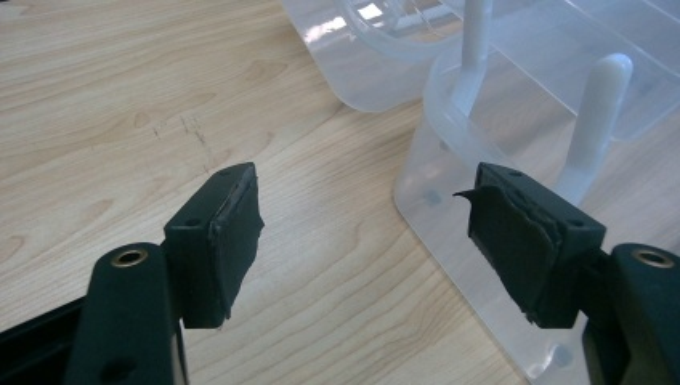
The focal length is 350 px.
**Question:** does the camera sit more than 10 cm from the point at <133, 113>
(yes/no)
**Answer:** yes

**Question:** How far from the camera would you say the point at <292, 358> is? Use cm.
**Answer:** 19.0

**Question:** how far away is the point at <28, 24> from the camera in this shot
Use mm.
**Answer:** 297

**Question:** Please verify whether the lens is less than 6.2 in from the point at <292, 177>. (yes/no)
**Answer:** no

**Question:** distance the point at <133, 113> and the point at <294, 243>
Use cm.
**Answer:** 16.2

